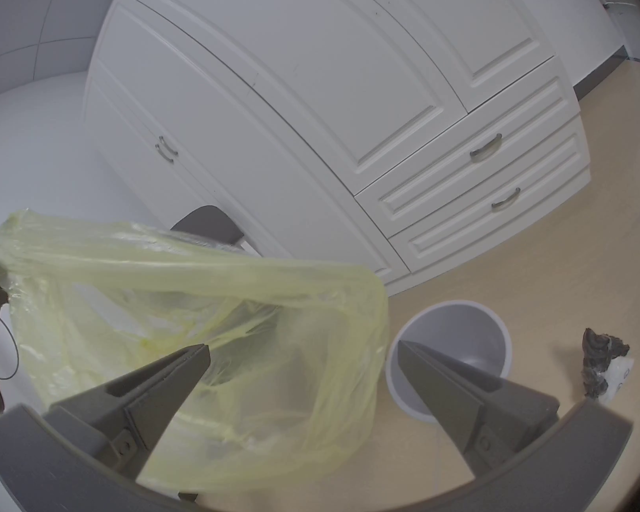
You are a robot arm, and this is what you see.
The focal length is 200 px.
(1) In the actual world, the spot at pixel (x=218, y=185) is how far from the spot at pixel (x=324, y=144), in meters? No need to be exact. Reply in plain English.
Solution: The distance separating the spot at pixel (x=218, y=185) and the spot at pixel (x=324, y=144) is roughly 0.41 meters.
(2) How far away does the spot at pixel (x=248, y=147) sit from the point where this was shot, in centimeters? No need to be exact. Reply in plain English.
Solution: The distance from the camera to the spot at pixel (x=248, y=147) is 57 centimeters.
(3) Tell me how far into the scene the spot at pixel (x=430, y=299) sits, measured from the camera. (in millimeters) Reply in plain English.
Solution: The z-distance from the camera to the spot at pixel (x=430, y=299) is 692 millimeters.
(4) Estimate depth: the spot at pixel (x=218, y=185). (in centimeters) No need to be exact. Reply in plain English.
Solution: The camera is separated from the spot at pixel (x=218, y=185) by 66 centimeters.
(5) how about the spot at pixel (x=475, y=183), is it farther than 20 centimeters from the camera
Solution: yes
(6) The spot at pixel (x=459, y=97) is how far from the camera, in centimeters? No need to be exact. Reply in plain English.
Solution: From the viewpoint of this photo, the spot at pixel (x=459, y=97) is 38 centimeters away.
